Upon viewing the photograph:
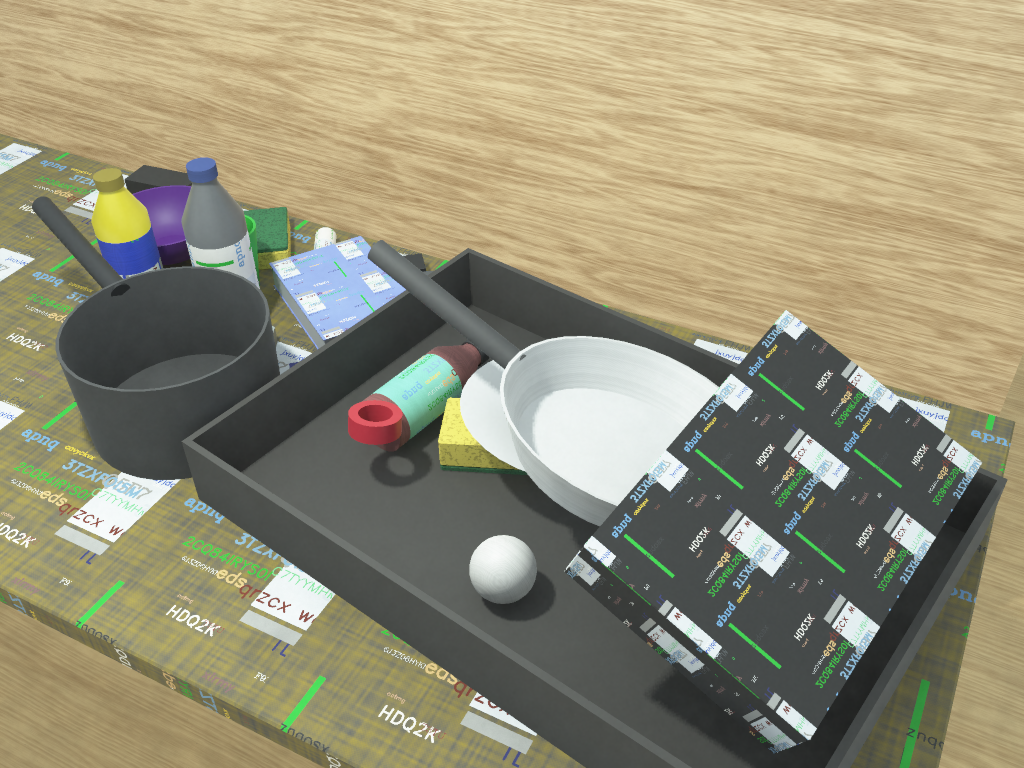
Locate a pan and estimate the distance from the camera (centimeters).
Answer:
(574, 400), 95.5 centimeters

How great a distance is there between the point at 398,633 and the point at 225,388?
0.937ft

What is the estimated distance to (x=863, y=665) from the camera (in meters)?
0.827

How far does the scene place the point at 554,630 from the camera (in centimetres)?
85.7

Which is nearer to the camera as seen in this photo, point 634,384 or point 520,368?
point 520,368

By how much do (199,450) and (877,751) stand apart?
2.000 feet

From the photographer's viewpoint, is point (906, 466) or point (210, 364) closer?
point (906, 466)

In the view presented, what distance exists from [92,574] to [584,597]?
0.432 m

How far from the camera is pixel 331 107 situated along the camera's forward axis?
5.590 ft

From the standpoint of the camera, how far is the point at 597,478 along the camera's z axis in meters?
0.872

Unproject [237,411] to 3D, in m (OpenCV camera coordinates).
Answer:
(-0.255, 0.026, 0.965)

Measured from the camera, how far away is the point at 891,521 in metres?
0.763

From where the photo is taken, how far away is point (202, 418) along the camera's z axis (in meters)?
0.963

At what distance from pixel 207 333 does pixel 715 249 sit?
29.69 inches

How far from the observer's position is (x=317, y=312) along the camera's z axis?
1151 mm

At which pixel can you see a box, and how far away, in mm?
(778, 532), 740 mm

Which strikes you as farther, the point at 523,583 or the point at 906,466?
the point at 523,583

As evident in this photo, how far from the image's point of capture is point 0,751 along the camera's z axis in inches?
65.84

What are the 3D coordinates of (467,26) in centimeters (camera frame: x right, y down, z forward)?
(-6.4, -51.5, 149.3)
